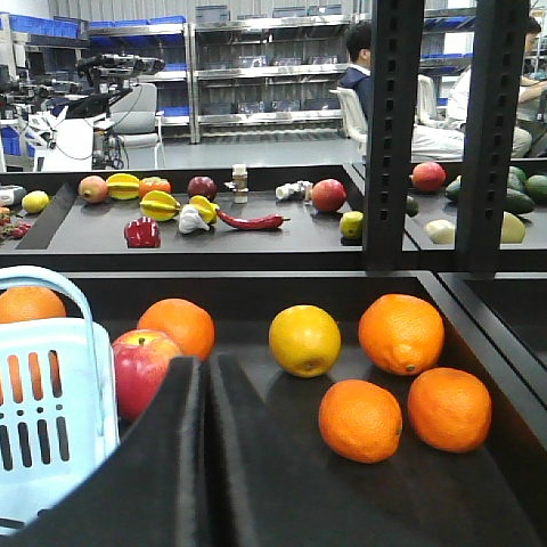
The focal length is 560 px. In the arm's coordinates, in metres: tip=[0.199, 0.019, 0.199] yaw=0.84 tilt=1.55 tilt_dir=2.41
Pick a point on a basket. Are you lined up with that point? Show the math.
Basket: at (9, 377)
Where the gripper would land, going straight down: below the picture
Offset right in the picture ≈ -0.157 m
Offset up in the picture ≈ 0.312 m
Picture right, in the arm's axes = (cos(yaw), sin(yaw)) = (cos(0.84), sin(0.84)) = (0.667, 0.745)
Picture up, in the arm's axes = (-sin(yaw), cos(yaw)) = (-0.745, 0.667)
Move = offset right × picture right + offset up × picture up = -0.157 × (0.667, 0.745) + 0.312 × (-0.745, 0.667) = (-0.337, 0.091) m
Target = tip + move = (0.199, 0.019) + (-0.337, 0.091) = (-0.138, 0.110) m
Distance to move = √((-0.337)² + 0.091²) = 0.349 m
Lined up (within 0.02 m)? 0.349 ≥ 0.02, so no
